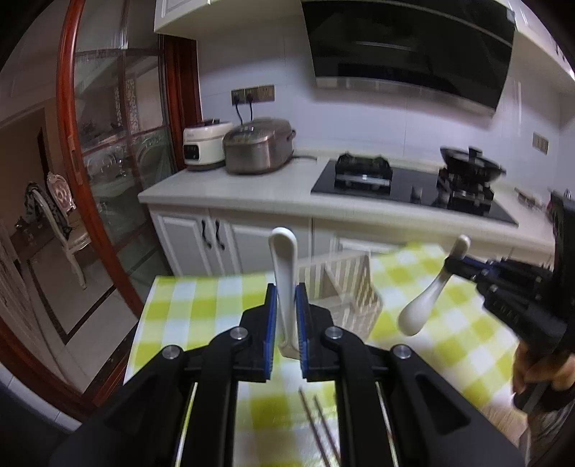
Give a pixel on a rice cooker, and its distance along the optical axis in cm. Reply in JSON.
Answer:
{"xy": [259, 146], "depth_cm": 79.3}

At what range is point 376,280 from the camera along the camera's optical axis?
47.6cm

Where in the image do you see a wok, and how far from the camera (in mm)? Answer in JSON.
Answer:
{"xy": [471, 169], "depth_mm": 562}

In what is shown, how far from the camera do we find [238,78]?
3.228 feet

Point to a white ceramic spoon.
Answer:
[284, 259]

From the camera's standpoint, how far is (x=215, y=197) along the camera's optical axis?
711mm

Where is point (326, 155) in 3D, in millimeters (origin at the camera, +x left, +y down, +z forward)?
(-205, -417, 1069)

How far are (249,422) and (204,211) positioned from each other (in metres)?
0.705

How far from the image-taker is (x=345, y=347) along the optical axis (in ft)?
0.220

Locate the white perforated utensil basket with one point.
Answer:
[345, 291]

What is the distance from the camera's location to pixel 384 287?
0.456 m

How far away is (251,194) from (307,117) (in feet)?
2.000

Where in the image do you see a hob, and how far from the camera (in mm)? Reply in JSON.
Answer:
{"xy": [363, 176], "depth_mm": 755}

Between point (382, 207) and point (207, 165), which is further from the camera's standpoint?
point (207, 165)

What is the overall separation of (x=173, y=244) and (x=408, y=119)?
4.255ft

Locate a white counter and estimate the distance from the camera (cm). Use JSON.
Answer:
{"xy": [252, 194], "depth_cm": 70.1}

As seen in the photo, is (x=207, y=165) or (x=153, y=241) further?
(x=153, y=241)

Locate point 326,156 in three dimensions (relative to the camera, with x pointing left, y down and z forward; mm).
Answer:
(-201, -410, 1071)

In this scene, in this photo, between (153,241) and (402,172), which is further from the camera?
(153,241)

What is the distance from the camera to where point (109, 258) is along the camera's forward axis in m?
0.812

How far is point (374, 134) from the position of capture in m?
0.958

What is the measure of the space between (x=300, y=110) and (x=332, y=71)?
294 millimetres

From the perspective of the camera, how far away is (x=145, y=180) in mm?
1034
